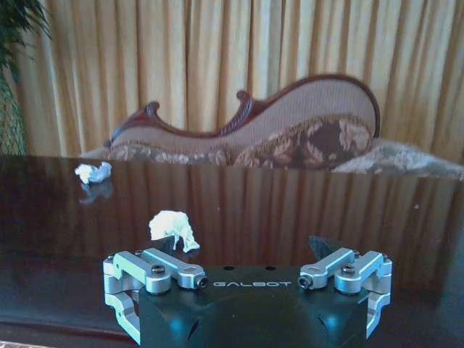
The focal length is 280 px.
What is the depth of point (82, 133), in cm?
239.0
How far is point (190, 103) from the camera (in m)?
2.30
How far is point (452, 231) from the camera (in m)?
0.34
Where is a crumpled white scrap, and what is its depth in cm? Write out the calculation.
Position in the image: (175, 229)
Edges: (150, 231), (193, 231)
Span in pixels = 193 − 150 = 43 px
True span ≈ 4.4 cm
Depth = focal length × true span ÷ span in pixels = 280 × 4.4 ÷ 43 = 28.7 cm
